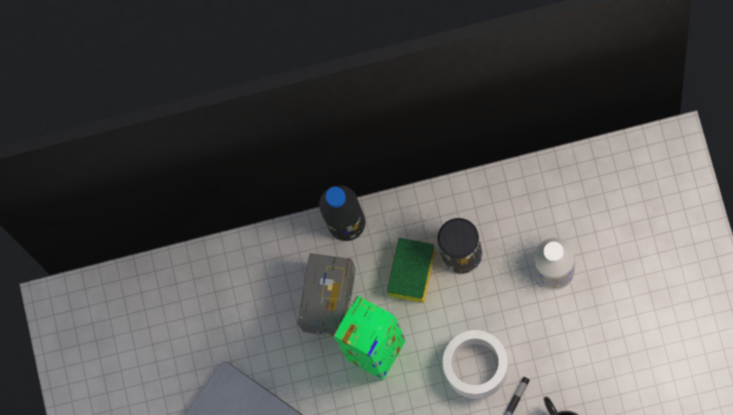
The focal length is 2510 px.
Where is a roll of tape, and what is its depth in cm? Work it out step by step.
Position in the image: (468, 341)
Opposite edges: (475, 330), (475, 398)
Apparent span = 398 - 330 = 68 px
Real span ≈ 10.8 cm
Depth = focal length · real span / apparent span = 2510 · 10.8 / 68 = 398.6 cm
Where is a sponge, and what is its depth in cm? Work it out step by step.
Position in the image: (411, 270)
Opposite edges: (405, 298), (417, 241)
Apparent span = √((417 - 405)² + (298 - 241)²) = 58 px
Real span ≈ 9.6 cm
Depth = focal length · real span / apparent span = 2510 · 9.6 / 58 = 415.4 cm
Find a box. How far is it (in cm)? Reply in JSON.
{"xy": [370, 337], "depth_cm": 386.6}
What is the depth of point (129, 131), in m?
3.861
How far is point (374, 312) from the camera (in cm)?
387.5
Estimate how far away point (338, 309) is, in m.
4.013
